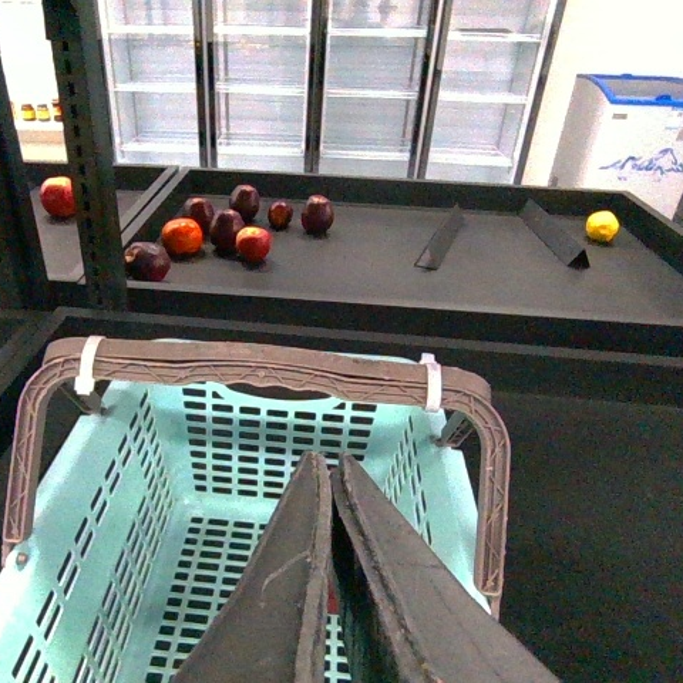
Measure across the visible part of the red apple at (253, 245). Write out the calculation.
Physical size ~ 7.4 cm
Opposite edges: (253, 226), (253, 262)
Size in pixels = 262 - 226 = 36 px
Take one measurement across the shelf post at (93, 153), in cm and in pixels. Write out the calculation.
Physical size ~ 6.3 cm
Opposite edges: (68, 157), (113, 151)
Size in pixels = sqrt((113 - 68)**2 + (157 - 151)**2) = 45 px
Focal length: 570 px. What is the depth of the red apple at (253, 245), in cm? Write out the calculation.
Distance = focal length * physical size / size in pixels = 570 * 7.4 / 36 = 117.2 cm
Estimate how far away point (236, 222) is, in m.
1.224
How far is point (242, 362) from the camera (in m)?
0.325
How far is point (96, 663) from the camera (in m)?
0.415
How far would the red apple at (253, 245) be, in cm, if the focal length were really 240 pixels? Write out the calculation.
Distance = focal length * physical size / size in pixels = 240 * 7.4 / 36 = 49.3 cm
